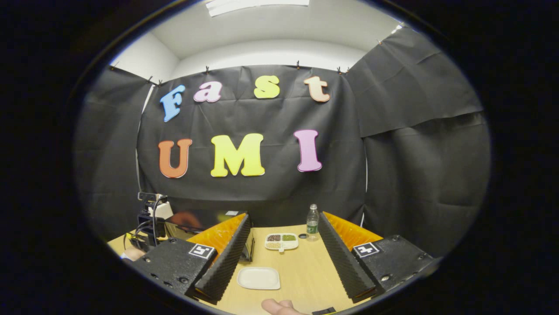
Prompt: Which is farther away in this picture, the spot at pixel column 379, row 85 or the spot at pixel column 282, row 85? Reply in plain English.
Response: The spot at pixel column 282, row 85 is deeper.

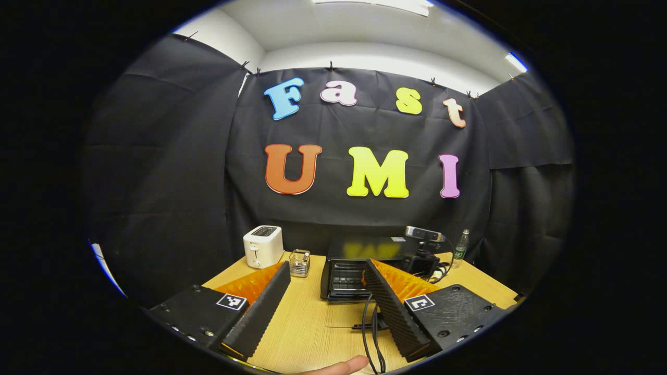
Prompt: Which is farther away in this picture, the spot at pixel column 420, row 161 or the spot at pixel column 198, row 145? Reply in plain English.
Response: The spot at pixel column 420, row 161 is deeper.

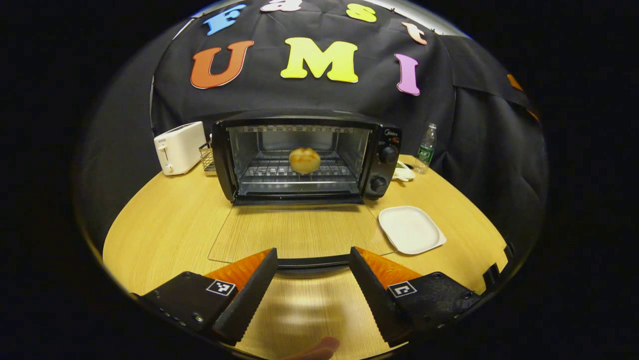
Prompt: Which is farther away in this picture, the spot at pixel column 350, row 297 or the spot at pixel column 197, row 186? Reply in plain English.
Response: The spot at pixel column 197, row 186 is deeper.

